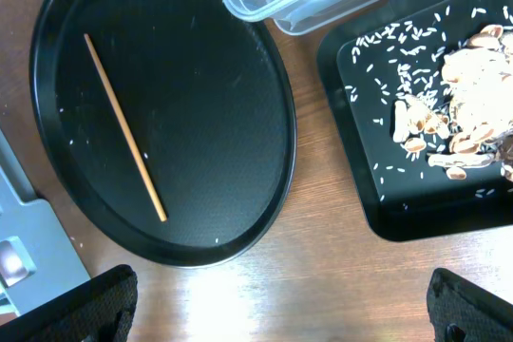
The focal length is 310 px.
The off-center distance of the black rectangular tray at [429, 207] from the gripper centerline is 5.4 inches right.
The axial distance from the jaws to the black rectangular tray is 6.9 inches.
